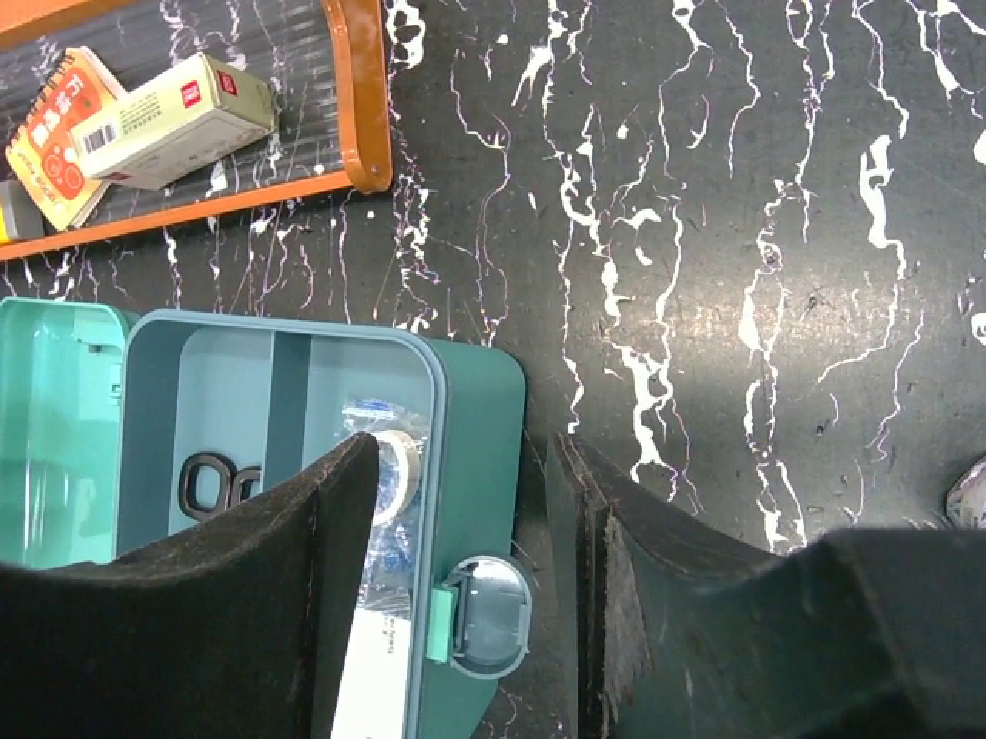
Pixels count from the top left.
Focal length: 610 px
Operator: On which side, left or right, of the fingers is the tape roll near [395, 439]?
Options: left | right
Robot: left
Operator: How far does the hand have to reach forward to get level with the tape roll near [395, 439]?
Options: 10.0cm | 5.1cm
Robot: 5.1cm
